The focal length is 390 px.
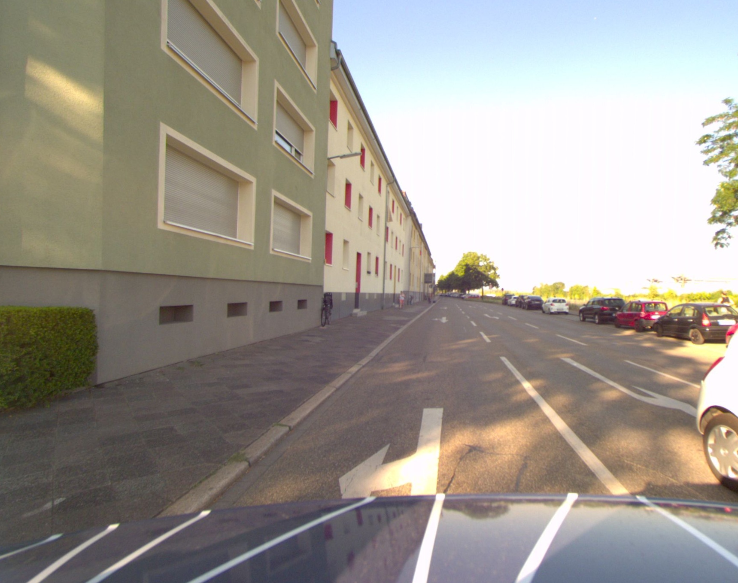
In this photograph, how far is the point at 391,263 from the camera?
34.4m

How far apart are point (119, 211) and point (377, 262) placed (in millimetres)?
22539

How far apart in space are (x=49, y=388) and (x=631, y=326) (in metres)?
20.5

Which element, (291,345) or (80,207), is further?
(291,345)

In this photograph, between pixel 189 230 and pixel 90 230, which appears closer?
pixel 90 230

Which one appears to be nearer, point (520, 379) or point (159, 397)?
point (159, 397)

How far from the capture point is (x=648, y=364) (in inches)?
340

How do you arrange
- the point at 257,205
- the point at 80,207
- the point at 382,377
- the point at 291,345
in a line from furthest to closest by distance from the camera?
1. the point at 291,345
2. the point at 257,205
3. the point at 382,377
4. the point at 80,207

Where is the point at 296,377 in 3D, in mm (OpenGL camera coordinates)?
(-1268, -1622, -7738)

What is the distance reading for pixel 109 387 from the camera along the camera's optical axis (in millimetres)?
6414

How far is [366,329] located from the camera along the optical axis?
1622 cm

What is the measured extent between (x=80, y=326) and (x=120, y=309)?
0.92 m

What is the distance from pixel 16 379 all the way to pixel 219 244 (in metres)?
4.39

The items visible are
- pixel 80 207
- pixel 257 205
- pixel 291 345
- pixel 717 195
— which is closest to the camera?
pixel 80 207

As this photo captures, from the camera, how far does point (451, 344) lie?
1189cm

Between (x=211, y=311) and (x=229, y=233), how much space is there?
2.08 metres

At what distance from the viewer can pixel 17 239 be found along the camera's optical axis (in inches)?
227

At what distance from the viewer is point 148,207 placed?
6.95m

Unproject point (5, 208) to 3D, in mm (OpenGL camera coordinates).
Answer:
(-4296, 994, -5714)

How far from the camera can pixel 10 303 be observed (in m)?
5.80

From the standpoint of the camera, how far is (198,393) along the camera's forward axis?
21.6 feet

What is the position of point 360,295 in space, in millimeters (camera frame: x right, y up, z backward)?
(-242, -255, -23194)

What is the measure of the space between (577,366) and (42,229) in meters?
9.37
